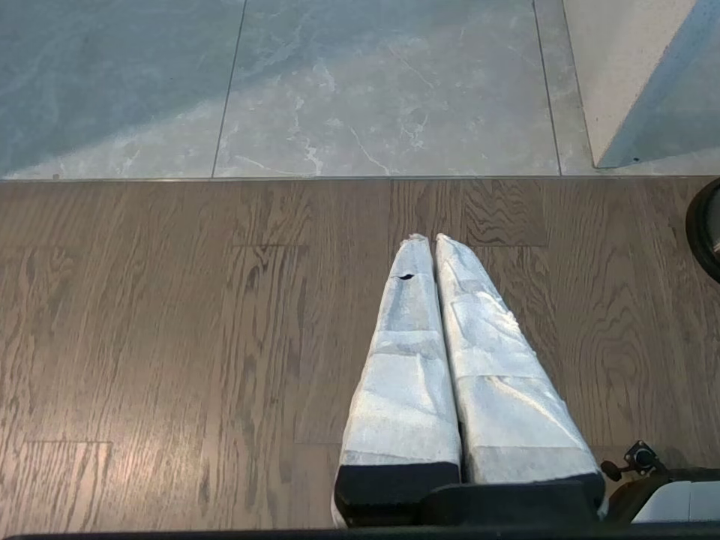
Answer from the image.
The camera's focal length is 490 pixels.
Query: what depth is the surface at (67, 267) at
Answer in cm. Answer in JSON.
Result: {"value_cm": 85.5}
Query: Camera distance of the surface at (397, 230)? Answer in cm. Answer in JSON.
Result: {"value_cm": 83.6}
Query: The surface at (235, 518) and the surface at (616, 96): which is further from the camera? Answer in JSON.
Result: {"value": "surface at (616, 96)"}
Query: Need depth of the surface at (159, 285) from the camera. Answer in cm. Answer in JSON.
Result: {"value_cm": 82.8}
Query: What's the camera depth reading for the surface at (529, 225)? Answer in cm. Answer in JSON.
Result: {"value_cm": 82.5}
Query: If you stretched a string from the surface at (67, 267) straight to the surface at (529, 225), how long would it be? Answer in cm. Answer in JSON.
Result: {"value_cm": 79.4}
